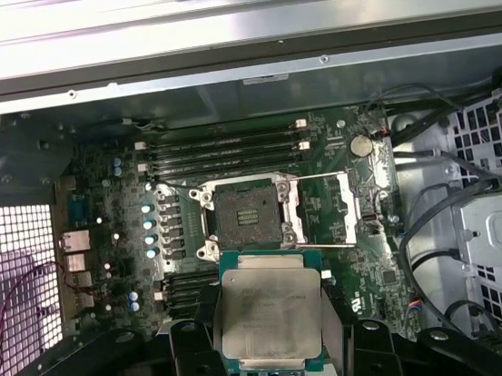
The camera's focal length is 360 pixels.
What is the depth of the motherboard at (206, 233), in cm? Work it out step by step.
Physical size ≈ 30.4 cm
Edges: (60, 246), (401, 216)
Size in the image = √((401 − 60)² + (246 − 216)²) = 342 px
Depth = focal length × physical size ÷ size in the image = 360 × 30.4 ÷ 342 = 32.0 cm
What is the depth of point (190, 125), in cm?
34.8
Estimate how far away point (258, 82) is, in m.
0.24
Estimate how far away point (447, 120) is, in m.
0.35
